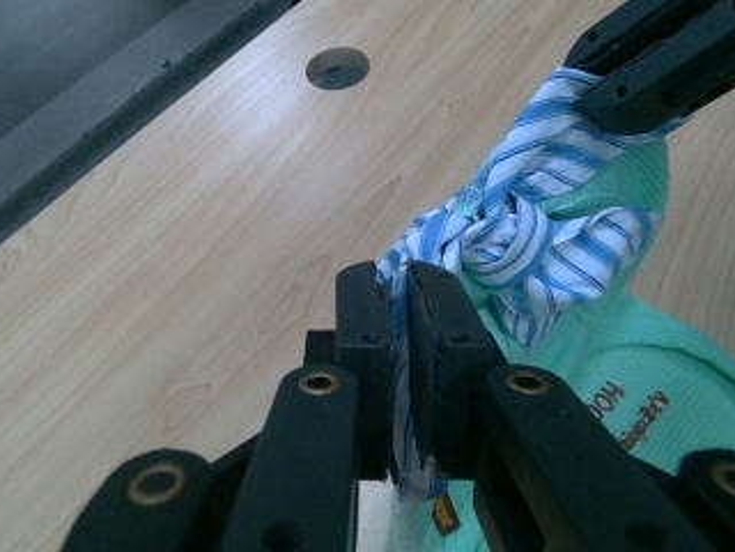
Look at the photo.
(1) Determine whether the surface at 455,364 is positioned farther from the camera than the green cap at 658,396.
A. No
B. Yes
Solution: A.
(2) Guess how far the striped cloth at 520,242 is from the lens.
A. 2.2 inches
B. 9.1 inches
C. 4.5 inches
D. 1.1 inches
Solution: C.
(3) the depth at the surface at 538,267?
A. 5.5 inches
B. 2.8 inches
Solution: A.
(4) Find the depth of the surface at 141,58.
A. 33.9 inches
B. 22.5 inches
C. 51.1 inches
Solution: C.
